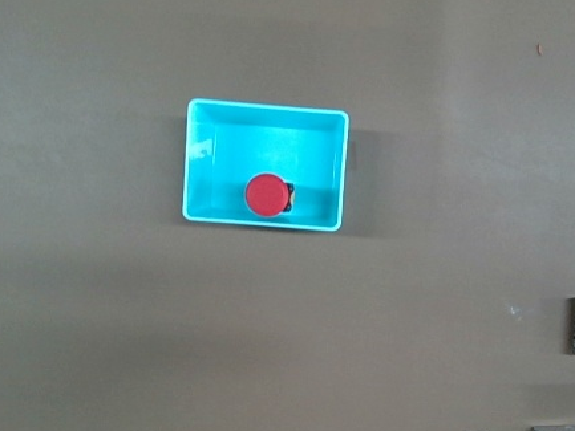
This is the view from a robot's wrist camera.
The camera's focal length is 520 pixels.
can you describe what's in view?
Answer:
a bright cyan rectangular bin sits on a plain brownish-grey surface, seen from above. inside it is something with a round red top, near one of the long sides. there are also bits of dark objects at the right edge of the picture.
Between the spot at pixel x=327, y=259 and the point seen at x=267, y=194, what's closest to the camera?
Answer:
point seen at x=267, y=194
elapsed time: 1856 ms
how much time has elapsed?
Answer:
1856 ms
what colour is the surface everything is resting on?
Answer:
brownish grey
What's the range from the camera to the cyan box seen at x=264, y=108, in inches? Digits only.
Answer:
18.8
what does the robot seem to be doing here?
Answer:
probably putting an item in a bin or taking it out
